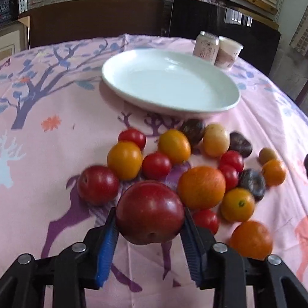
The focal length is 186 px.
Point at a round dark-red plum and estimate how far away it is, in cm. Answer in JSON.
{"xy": [150, 212], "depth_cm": 9.5}
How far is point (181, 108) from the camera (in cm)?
22.6
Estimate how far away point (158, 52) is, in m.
0.373
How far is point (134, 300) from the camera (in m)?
0.125
